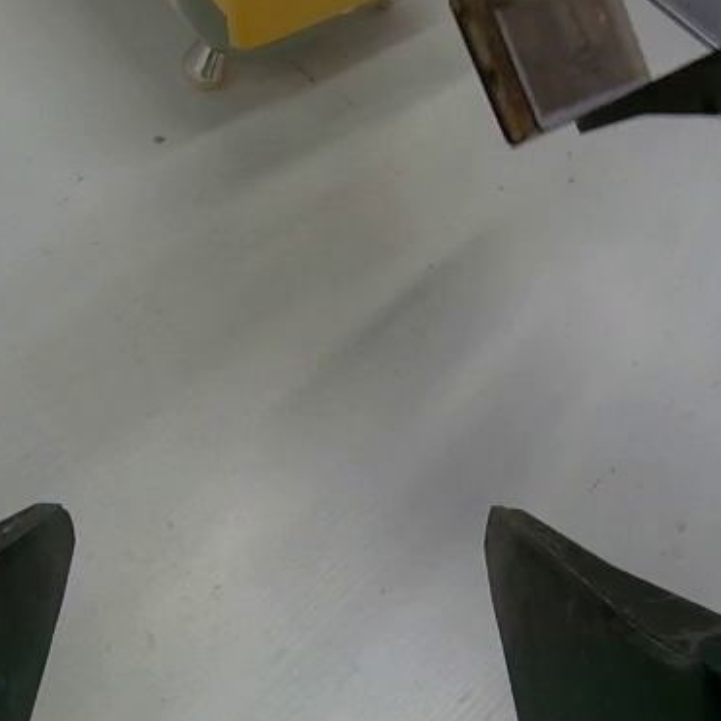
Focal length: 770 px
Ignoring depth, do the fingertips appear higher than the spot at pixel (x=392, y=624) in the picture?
yes
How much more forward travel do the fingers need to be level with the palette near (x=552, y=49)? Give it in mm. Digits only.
191
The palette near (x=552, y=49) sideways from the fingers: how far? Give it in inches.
3.6 right
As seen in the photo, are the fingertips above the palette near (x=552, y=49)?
no
